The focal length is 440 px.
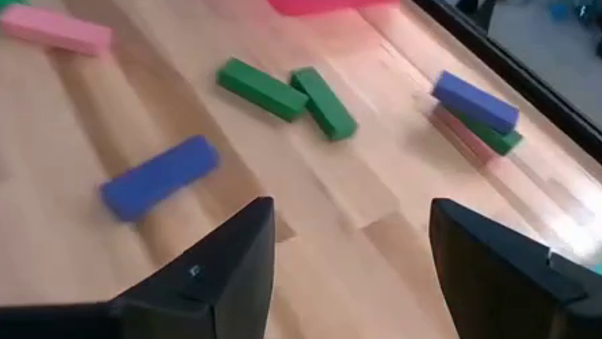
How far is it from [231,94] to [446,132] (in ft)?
0.643

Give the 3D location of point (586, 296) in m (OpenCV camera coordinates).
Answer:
(0.040, 0.018, 0.061)

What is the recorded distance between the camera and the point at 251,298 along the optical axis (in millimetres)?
83

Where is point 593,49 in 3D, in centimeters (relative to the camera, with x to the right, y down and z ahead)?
(168.0, -68.9, 240.6)

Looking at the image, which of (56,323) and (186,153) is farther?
(186,153)

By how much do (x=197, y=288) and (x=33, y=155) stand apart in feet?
0.903

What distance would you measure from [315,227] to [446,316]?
0.337 feet

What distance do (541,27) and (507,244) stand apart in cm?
283.5

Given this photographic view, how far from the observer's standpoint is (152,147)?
315 millimetres

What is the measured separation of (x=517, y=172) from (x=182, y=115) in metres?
0.291

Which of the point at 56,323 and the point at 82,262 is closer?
the point at 56,323

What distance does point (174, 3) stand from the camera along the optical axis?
0.420 metres

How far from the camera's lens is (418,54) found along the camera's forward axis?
1.524 feet

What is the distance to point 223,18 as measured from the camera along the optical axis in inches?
16.69

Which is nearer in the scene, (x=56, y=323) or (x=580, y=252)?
(x=56, y=323)

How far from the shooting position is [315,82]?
1.227 feet

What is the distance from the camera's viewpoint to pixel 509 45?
2.228 m

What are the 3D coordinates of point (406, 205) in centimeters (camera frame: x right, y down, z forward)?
(8.0, 2.7, 33.6)

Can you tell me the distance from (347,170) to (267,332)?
0.450 ft

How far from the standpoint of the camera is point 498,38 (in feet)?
7.340

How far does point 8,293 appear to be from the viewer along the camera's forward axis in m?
0.240

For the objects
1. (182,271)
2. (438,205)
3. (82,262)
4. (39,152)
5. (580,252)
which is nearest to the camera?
(182,271)

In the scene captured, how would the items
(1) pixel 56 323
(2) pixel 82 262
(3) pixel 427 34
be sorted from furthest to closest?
(3) pixel 427 34 → (2) pixel 82 262 → (1) pixel 56 323
